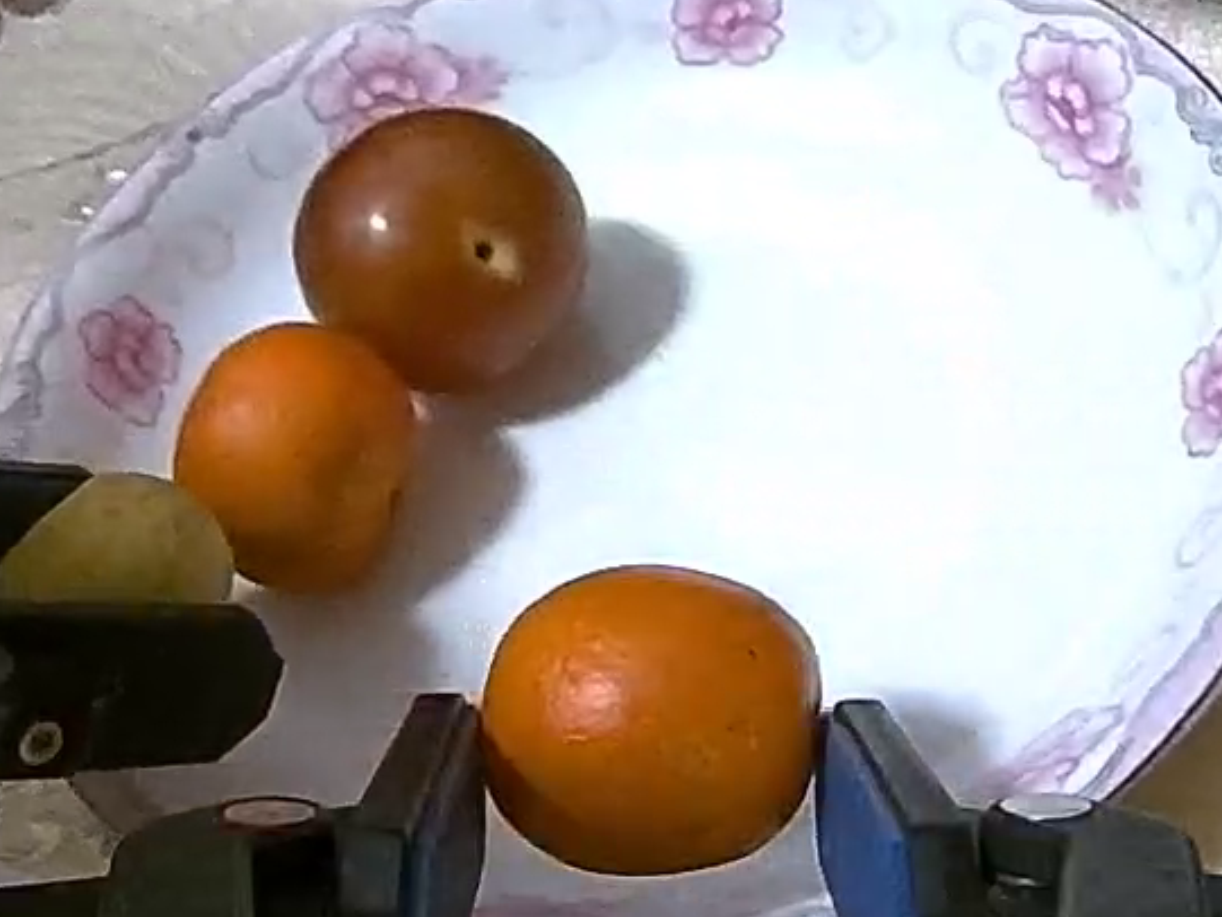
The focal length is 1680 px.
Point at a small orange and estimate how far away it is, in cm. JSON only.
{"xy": [647, 721], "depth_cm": 13.2}
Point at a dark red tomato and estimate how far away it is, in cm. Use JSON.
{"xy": [446, 233], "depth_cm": 22.7}
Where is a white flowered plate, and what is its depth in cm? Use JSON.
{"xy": [947, 335], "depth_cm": 23.8}
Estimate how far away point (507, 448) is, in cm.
24.0
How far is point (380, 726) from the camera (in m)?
0.210
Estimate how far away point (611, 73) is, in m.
0.279
